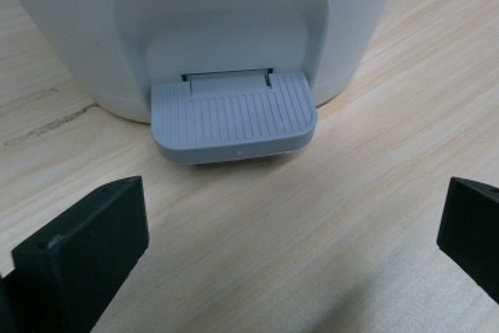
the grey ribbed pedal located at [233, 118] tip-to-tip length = 6.7 centimetres
